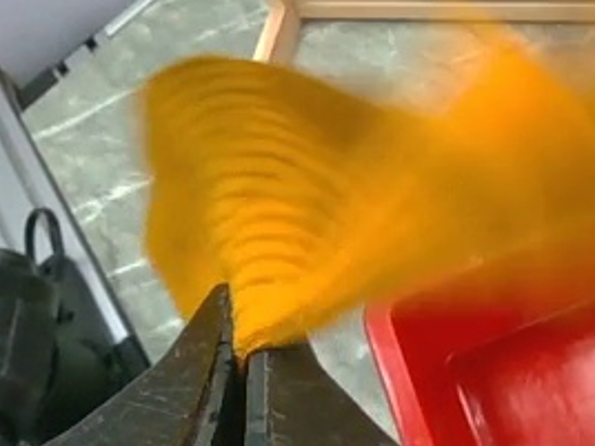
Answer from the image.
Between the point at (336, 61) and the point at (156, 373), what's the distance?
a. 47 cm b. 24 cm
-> a
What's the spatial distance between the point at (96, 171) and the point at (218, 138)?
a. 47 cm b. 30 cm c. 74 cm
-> a
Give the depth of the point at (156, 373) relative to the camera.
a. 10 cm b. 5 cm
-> a
